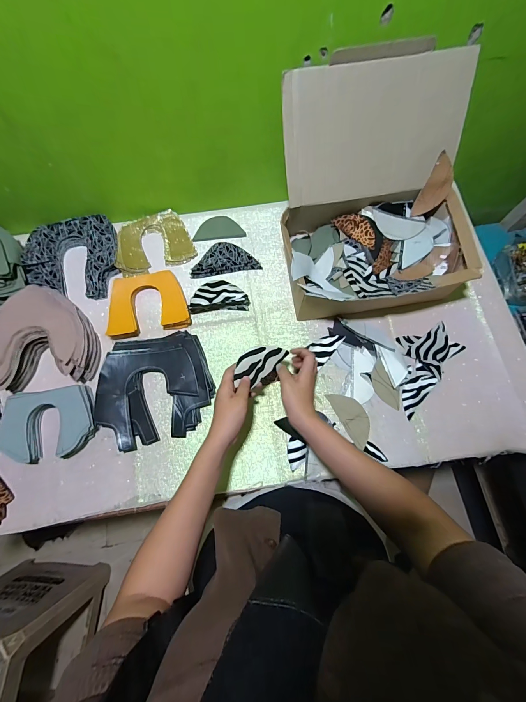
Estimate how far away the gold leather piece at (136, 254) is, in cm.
64.8
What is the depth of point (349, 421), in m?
0.550
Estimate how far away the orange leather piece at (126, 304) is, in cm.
59.4
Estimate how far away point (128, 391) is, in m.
0.535
